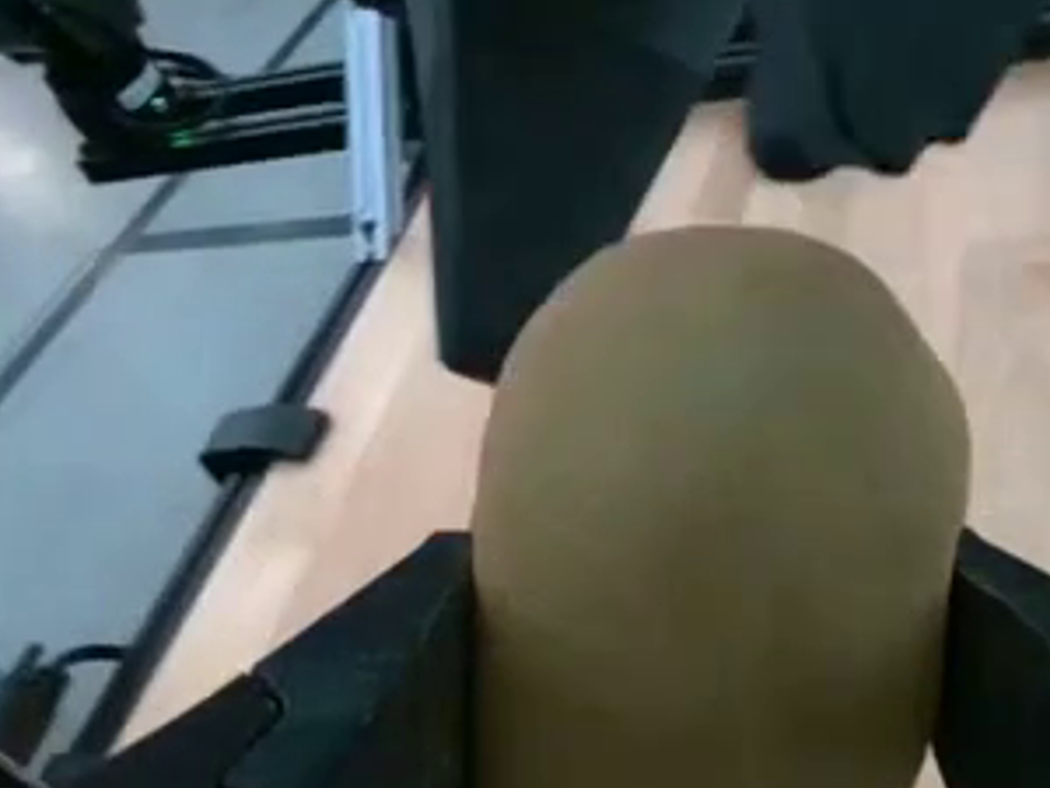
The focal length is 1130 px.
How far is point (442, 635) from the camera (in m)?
0.084
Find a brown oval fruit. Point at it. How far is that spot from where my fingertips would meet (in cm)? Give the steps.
Where the fingertips would meet: at (689, 574), depth ≈ 10.9 cm
Brown oval fruit: at (726, 450), depth ≈ 8.4 cm
Ahead = object depth - fingertip depth = 8.4 - 10.9 = -2.5 cm
Right of the fingertips ≈ 0.0 cm
Down from the fingertips ≈ -1.3 cm
Straight-line distance = sqrt(ahead^2 + right^2 + down^2) = sqrt((-2.5)^2 + 0.0^2 + (-1.3)^2) = 2.8 cm
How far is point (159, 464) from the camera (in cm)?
190.0
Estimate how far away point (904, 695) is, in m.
0.091
